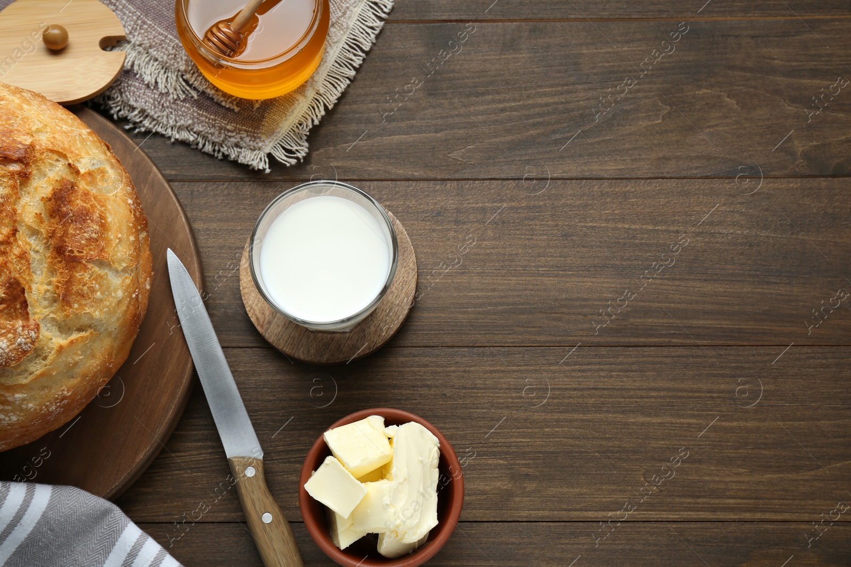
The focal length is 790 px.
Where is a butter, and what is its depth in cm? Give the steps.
Position in the image: (380, 484)
Edge pixels: (369, 416), (391, 557)
Size in pixels = sqrt((391 - 369)^2 + (557 - 416)^2) = 143 px
Actual size: about 7.4 cm
Distance = focal length * actual size / size in pixels = 790 * 7.4 / 143 = 40.9 cm
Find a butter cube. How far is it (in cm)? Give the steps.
Position in the image: (414, 482)
Edge pixels: (413, 542), (415, 422)
Size in pixels = sqrt((415 - 413)^2 + (542 - 422)^2) = 120 px
Actual size: about 6.3 cm
Distance = focal length * actual size / size in pixels = 790 * 6.3 / 120 = 41.5 cm
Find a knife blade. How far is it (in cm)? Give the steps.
Position in the image: (213, 365)
Edge pixels: (168, 250), (247, 456)
Size in pixels = sqrt((247 - 168)^2 + (456 - 250)^2) = 221 px
Actual size: about 12.6 cm
Distance = focal length * actual size / size in pixels = 790 * 12.6 / 221 = 45.0 cm
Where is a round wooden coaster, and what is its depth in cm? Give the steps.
Position in the image: (336, 340)
Edge pixels: (261, 333), (413, 296)
Size in pixels = sqrt((413 - 261)^2 + (333 - 296)^2) = 156 px
Actual size: about 9.1 cm
Distance = focal length * actual size / size in pixels = 790 * 9.1 / 156 = 46.1 cm
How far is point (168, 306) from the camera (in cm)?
45.8
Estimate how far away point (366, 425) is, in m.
0.423
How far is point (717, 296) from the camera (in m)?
0.489
